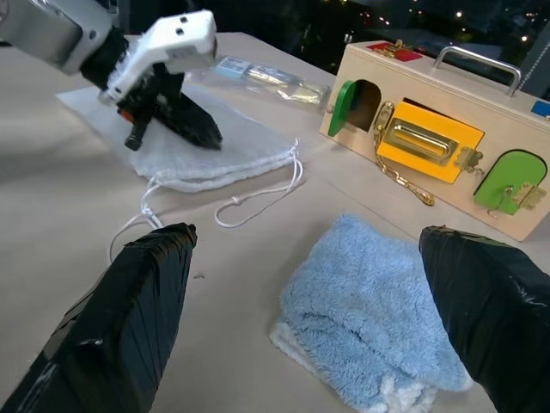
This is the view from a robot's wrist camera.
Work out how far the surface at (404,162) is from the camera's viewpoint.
42.0 cm.
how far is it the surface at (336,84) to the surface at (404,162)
13.8 cm.
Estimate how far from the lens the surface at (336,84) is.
45.4 cm.
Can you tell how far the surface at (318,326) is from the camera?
21.6 cm.
